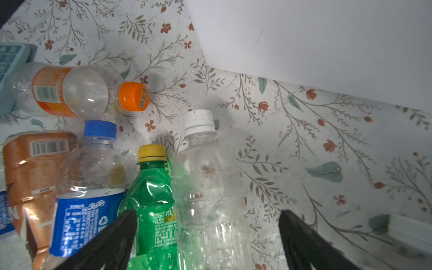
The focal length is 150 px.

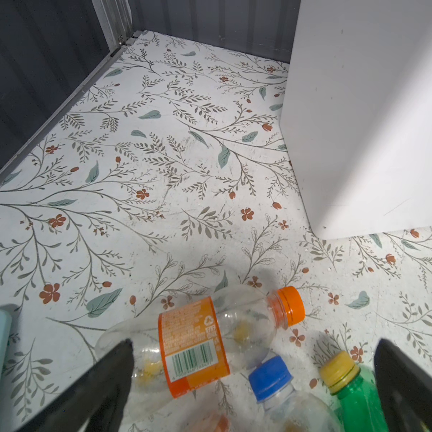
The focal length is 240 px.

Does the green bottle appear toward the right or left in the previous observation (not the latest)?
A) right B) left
B

